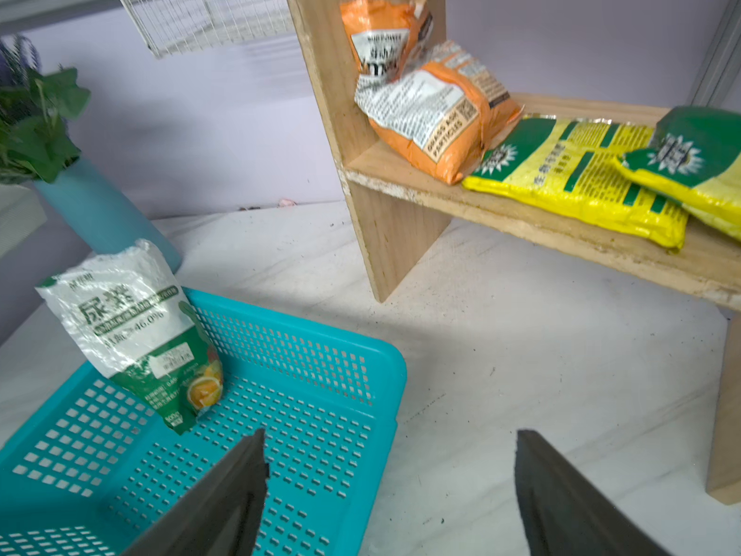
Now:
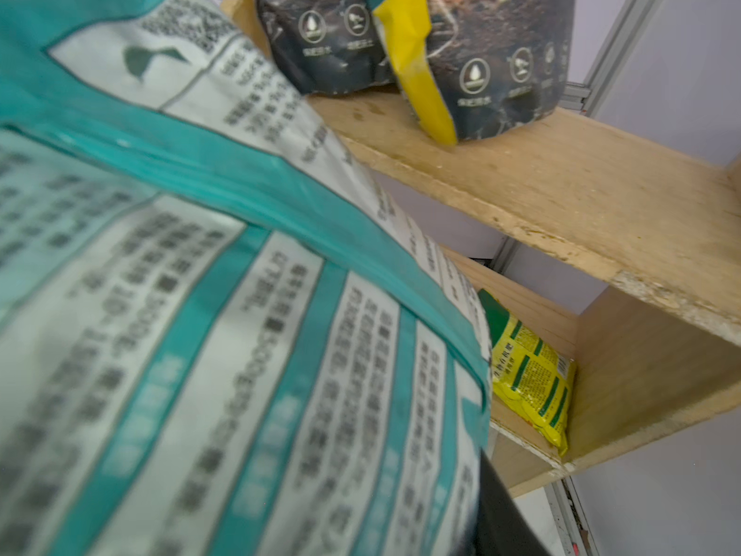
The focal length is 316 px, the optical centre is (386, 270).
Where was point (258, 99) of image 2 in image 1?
moved
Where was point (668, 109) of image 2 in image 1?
out of view
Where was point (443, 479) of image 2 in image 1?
moved
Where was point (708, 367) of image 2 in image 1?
out of view
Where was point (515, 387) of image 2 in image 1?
out of view
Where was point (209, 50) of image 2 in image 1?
moved
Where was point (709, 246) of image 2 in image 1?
out of view
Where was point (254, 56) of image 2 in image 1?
moved
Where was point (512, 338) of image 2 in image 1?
out of view
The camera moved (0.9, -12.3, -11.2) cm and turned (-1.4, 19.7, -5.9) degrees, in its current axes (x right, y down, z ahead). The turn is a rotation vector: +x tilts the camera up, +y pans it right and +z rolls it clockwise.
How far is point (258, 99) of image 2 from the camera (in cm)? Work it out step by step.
Same point in image 1: it moved, so can't triangulate
Depth by eye ≈ 8.0 cm
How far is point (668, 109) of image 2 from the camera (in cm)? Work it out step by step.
Same point in image 1: out of view, so can't triangulate
Depth by eye ≈ 39.6 cm
